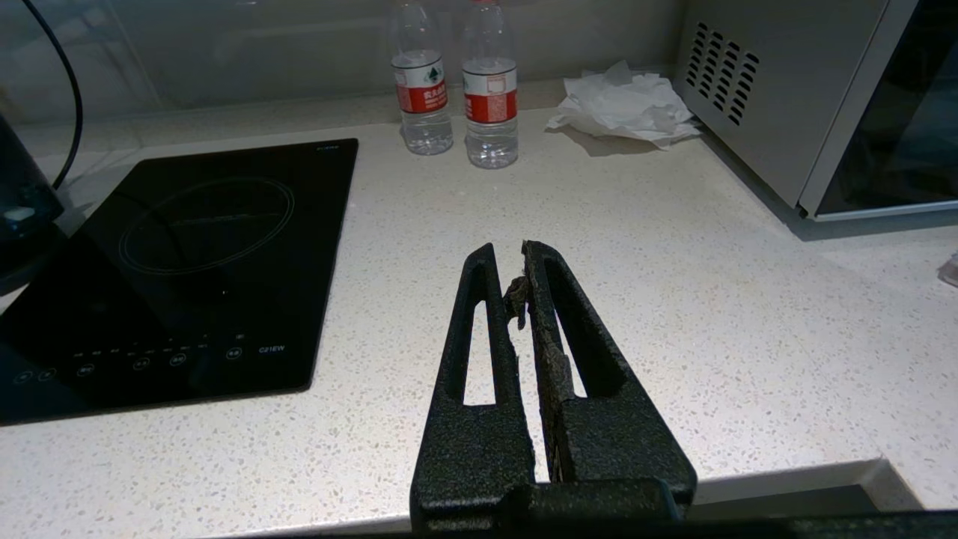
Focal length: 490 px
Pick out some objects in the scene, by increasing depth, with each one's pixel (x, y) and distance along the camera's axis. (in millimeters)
1. silver microwave oven: [844, 108]; 402 mm
2. black induction cooktop: [209, 276]; 475 mm
3. clear plastic water bottle: [489, 64]; 538 mm
4. clear plastic water bottle: [415, 40]; 561 mm
5. crumpled white tissue: [617, 102]; 659 mm

